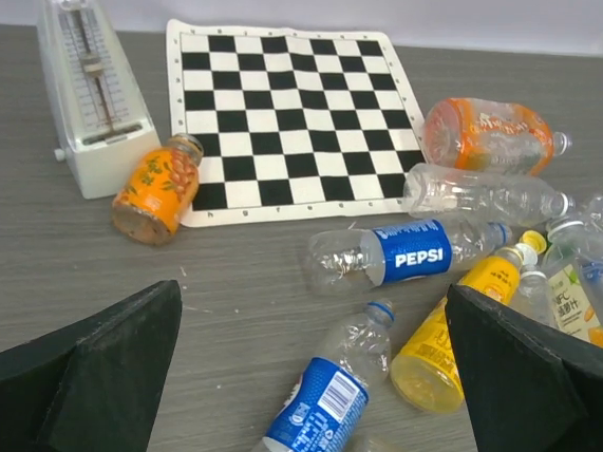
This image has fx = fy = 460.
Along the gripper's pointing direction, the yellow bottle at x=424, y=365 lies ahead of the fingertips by 0.078 meters.
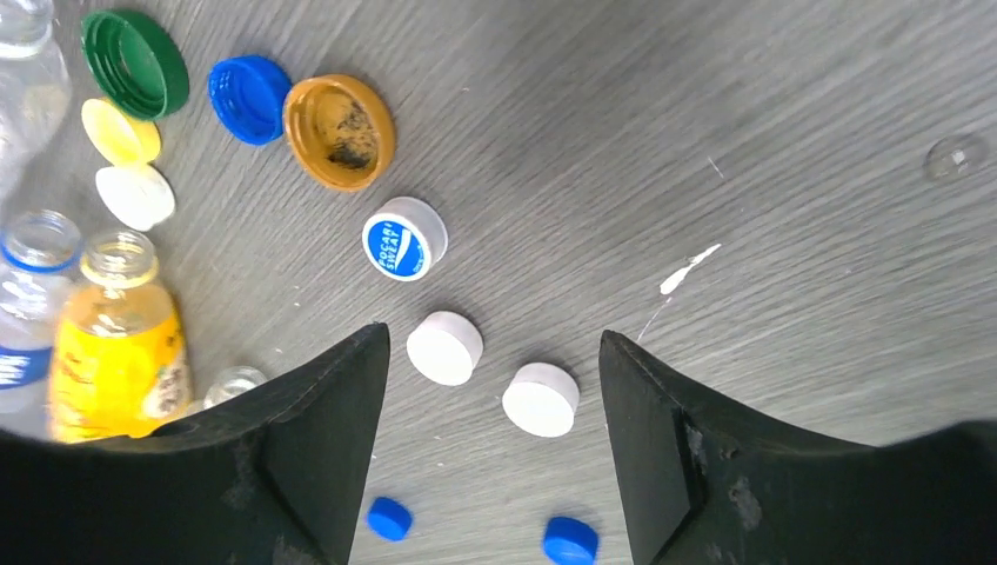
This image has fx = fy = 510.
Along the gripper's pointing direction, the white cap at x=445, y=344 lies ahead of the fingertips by 0.034 meters.
